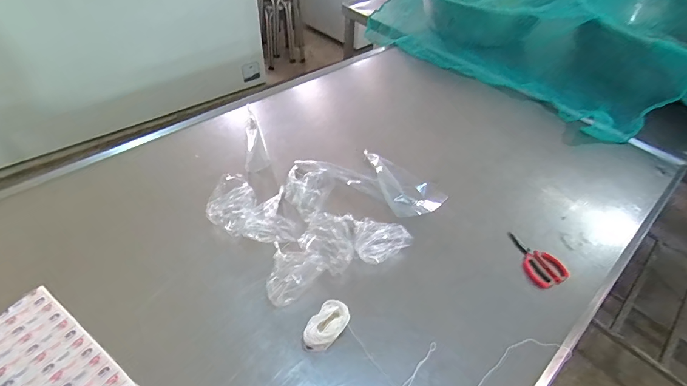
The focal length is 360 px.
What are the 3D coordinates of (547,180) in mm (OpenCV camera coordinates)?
(570, -35, 1002)

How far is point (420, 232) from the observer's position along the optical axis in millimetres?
833

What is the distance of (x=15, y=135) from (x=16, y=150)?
0.084m

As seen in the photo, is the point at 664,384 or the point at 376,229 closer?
the point at 376,229

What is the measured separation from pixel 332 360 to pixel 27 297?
0.589 metres

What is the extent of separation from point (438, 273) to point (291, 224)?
340 millimetres

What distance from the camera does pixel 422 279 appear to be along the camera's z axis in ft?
2.567

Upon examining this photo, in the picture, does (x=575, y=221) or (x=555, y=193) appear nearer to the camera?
(x=575, y=221)

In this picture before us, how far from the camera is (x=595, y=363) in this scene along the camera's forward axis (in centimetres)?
142.7

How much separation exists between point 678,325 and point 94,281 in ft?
6.728

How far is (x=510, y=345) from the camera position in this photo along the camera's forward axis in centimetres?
66.4

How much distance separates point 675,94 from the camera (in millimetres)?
1143

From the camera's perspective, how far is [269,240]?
2.499 ft

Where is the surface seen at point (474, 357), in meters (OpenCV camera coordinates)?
(0.240, 0.301, 0.659)

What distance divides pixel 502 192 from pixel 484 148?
209 mm

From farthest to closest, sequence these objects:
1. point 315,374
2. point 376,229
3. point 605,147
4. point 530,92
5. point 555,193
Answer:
point 530,92, point 605,147, point 555,193, point 376,229, point 315,374

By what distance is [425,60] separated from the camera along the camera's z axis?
4.840ft

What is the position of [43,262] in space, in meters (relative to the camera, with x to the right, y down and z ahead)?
(-0.718, 0.167, 0.862)

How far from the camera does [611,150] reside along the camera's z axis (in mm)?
1094

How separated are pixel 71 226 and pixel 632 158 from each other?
157.1 centimetres

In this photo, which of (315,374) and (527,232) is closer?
(315,374)

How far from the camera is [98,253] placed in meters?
0.903

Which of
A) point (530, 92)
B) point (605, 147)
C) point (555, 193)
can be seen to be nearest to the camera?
point (555, 193)
